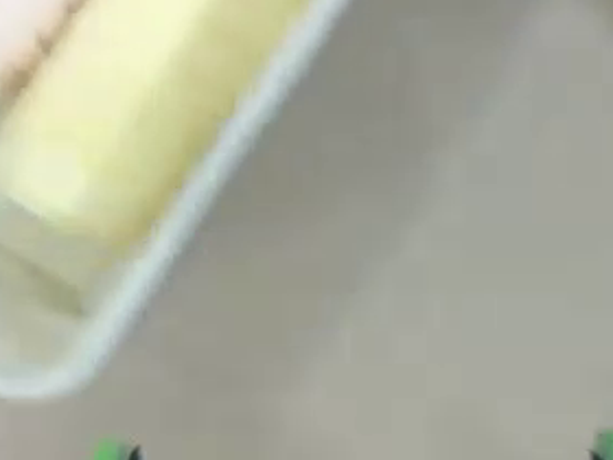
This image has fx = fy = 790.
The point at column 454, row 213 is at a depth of 15.9 in.
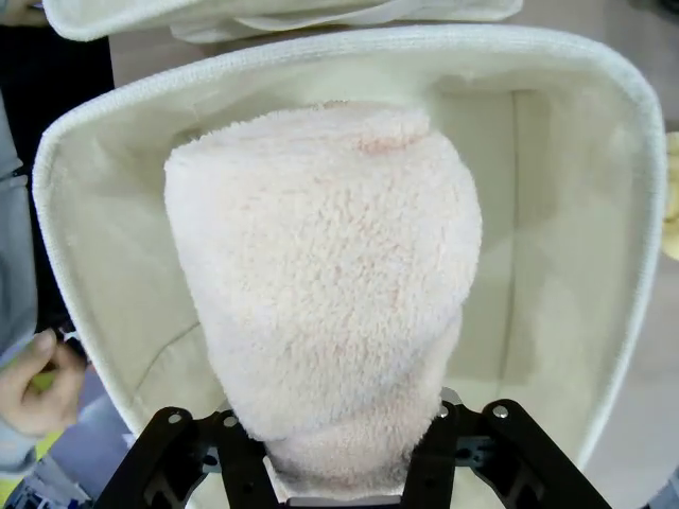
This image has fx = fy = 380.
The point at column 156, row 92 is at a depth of 3.7 in.
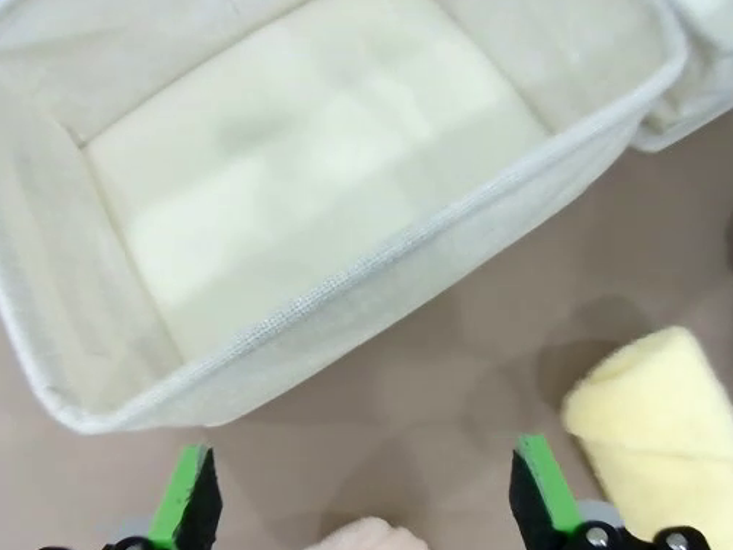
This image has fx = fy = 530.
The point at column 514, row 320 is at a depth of 11.4 in.
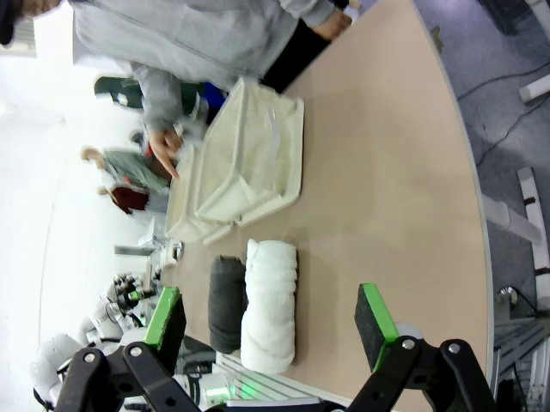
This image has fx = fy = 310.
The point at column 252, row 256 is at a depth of 20.0 in.
